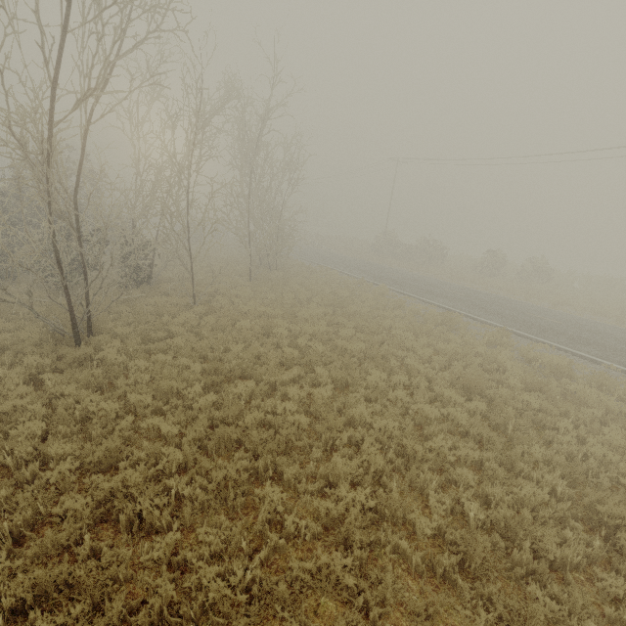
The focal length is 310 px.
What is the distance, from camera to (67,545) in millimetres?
4527

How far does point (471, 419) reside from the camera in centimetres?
762

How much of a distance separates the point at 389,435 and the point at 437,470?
1.19 m

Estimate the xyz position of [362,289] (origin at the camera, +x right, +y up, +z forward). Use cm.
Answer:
(341, 165, 2158)

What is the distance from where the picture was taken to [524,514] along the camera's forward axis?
4.96 meters

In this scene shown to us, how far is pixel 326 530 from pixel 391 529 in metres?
1.07

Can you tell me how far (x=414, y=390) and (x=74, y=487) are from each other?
7930mm

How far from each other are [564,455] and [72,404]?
11.0 m

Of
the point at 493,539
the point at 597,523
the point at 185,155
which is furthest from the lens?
the point at 185,155

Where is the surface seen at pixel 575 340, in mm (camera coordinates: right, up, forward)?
(11747, -1247, 14000)

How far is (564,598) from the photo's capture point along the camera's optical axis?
4.16 meters

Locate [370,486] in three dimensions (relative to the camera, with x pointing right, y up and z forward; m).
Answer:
(0.95, -2.87, 5.17)

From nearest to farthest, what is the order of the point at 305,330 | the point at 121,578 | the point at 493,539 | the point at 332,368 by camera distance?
the point at 121,578
the point at 493,539
the point at 332,368
the point at 305,330

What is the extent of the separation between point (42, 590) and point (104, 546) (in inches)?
26.8

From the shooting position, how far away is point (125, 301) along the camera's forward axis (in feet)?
47.8

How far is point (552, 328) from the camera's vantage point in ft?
50.8

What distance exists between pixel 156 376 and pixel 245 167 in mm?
18522

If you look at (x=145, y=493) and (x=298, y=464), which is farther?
(x=298, y=464)

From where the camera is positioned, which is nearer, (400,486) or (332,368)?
(400,486)

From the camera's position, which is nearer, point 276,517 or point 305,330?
point 276,517

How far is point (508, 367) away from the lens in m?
10.5

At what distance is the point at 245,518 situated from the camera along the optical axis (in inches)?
198

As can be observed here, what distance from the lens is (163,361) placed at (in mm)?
8930
